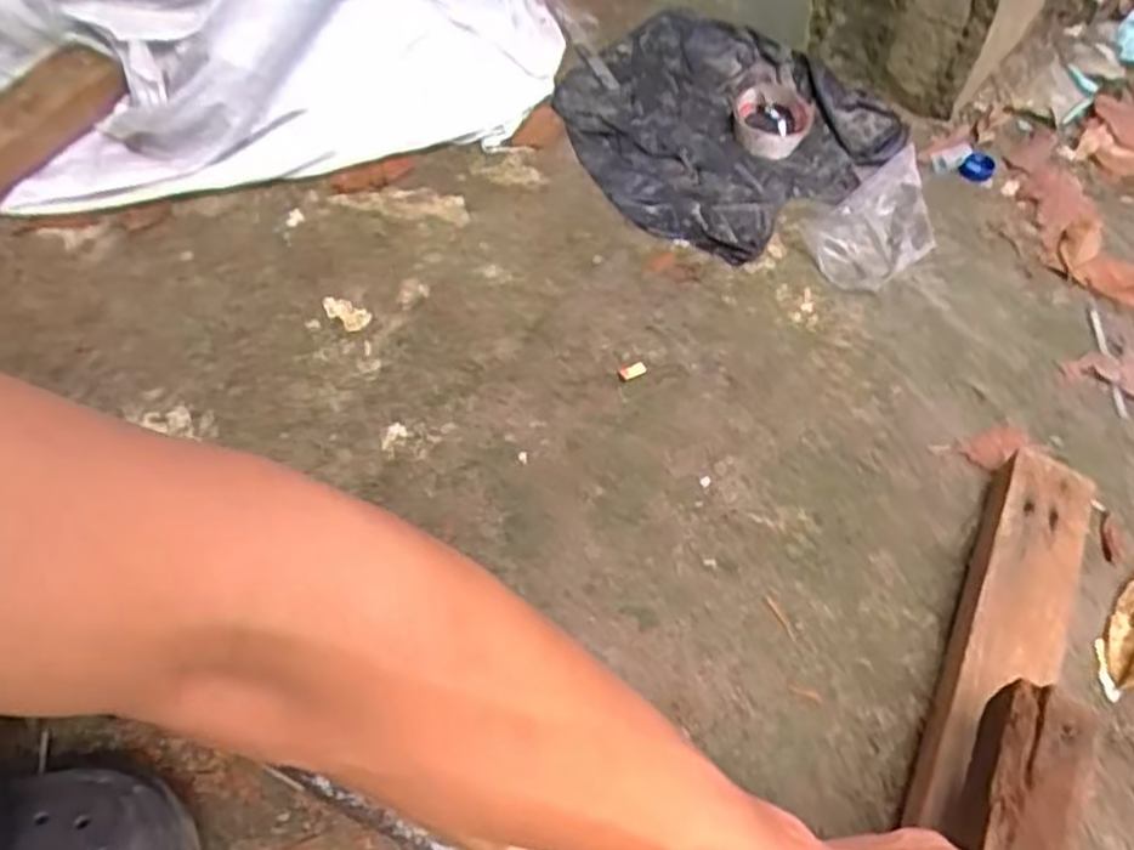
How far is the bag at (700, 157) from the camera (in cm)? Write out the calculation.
Edge pixels: (666, 9), (830, 203)
Real span ≈ 27.4 cm
Span in the image = √((830 − 666)² + (203 − 9)²) = 254 px
Focal length ≈ 890 px
Depth = focal length × real span / span in the image = 890 × 27.4 / 254 = 96.0 cm
